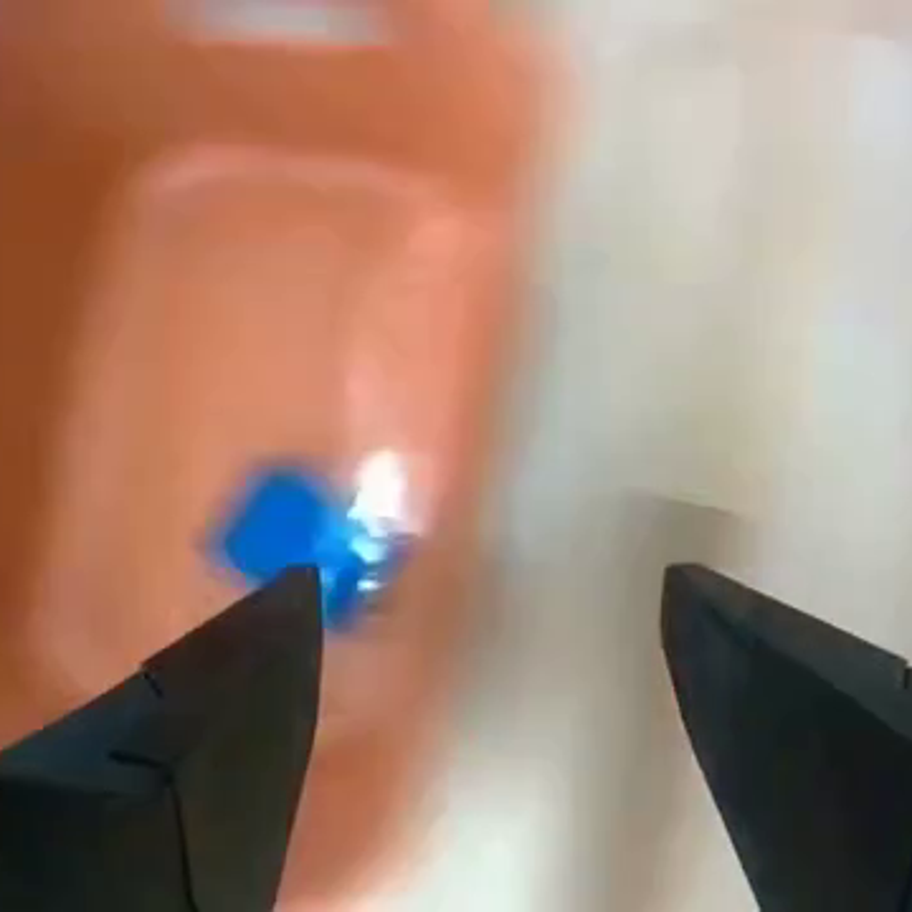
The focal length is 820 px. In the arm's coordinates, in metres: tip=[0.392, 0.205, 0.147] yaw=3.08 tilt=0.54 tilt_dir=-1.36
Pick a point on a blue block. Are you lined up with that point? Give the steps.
Blue block: at (274, 530)
Going straight down, the gripper lands at: (528, 604)
Offset right in the image ≈ -0.070 m
Offset up in the image ≈ 0.021 m
Image right, in the arm's axes = (cos(yaw), sin(yaw)) = (cos(3.08), sin(3.08)) = (-0.998, 0.062)
Image up, in the arm's axes = (-sin(yaw), cos(yaw)) = (-0.062, -0.998)
Move = offset right × image right + offset up × image up = -0.070 × (-0.998, 0.062) + 0.021 × (-0.062, -0.998) = (0.069, -0.025) m
New position = tip + move = (0.392, 0.205) + (0.069, -0.025) = (0.461, 0.180) m
Length of the move = √(0.069² + (-0.025)²) = 0.073 m
Lined up (within 0.02 m)? 0.073 ≥ 0.02, so no
